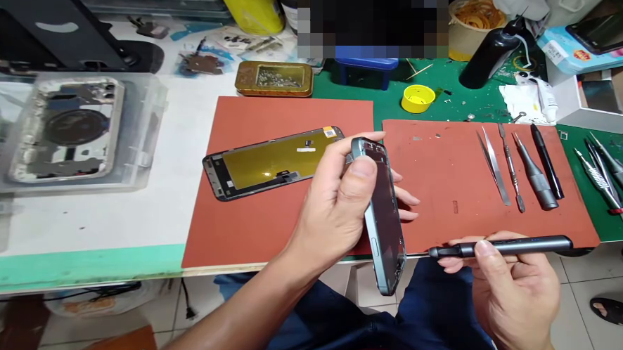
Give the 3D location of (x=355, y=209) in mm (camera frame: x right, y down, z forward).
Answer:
(29, 30, 145)

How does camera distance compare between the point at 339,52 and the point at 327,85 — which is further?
the point at 327,85

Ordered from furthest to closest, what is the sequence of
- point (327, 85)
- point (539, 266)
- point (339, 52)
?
point (327, 85) > point (339, 52) > point (539, 266)

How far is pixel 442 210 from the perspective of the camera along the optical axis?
0.220m

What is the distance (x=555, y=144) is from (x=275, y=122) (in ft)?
1.232

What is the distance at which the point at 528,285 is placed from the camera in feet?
0.450

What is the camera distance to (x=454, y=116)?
0.272 metres

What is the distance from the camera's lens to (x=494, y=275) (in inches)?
5.66

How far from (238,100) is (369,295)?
108.4 centimetres

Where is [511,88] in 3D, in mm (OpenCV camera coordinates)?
(288, -173, 267)

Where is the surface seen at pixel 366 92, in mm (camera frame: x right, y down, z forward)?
(76, -149, 309)

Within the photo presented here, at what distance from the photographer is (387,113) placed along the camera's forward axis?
289 mm

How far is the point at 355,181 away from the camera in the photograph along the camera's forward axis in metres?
0.137

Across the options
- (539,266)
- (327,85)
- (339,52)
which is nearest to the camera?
(539,266)

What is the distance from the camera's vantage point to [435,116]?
277 millimetres

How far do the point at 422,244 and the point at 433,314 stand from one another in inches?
11.41

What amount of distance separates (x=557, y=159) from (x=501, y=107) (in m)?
0.124

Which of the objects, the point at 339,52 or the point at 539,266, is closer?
the point at 539,266

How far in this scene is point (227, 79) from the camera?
34.7 centimetres

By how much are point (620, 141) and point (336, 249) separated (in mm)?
452

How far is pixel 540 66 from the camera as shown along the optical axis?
0.915 feet

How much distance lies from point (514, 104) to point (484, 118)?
59 millimetres
